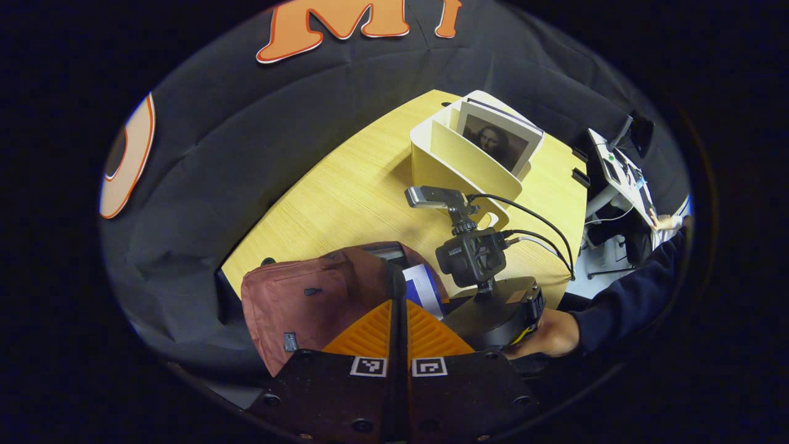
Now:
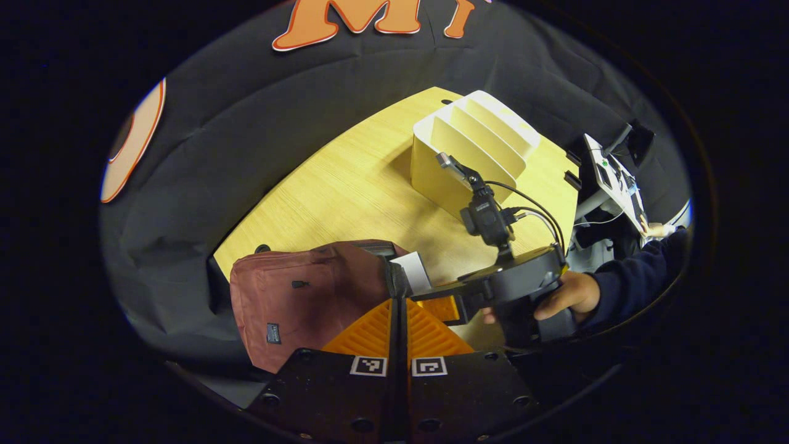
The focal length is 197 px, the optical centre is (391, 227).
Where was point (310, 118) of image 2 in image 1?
[307, 130]
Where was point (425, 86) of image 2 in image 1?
[424, 89]
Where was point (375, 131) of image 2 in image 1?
[375, 138]
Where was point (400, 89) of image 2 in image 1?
[398, 95]
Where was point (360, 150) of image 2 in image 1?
[362, 159]
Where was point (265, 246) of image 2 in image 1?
[270, 260]
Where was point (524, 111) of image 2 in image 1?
[526, 109]
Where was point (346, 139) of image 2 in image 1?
[346, 149]
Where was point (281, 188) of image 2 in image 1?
[284, 201]
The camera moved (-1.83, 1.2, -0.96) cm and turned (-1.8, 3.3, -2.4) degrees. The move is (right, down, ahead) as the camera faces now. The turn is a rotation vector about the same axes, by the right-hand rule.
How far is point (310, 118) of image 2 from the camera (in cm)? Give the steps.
Same point in image 1: (307, 130)
Lens distortion: too large to triangulate
Estimated depth ~ 39.3 cm
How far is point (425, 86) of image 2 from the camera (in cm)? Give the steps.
Same point in image 1: (424, 89)
Lens distortion: too large to triangulate
Estimated depth ~ 68.8 cm
